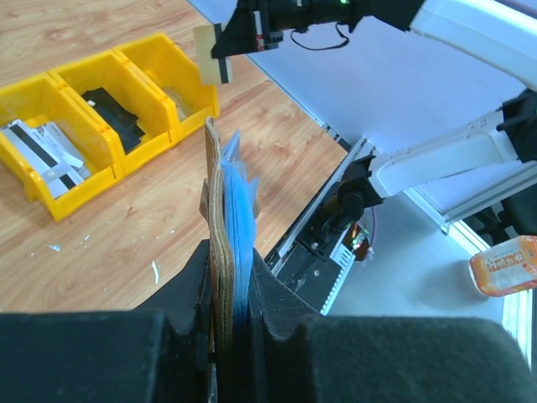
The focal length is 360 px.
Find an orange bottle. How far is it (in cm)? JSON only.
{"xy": [520, 264], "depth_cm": 73.7}
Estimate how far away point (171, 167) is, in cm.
62.1
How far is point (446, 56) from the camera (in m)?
0.726
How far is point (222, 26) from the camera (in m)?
0.528
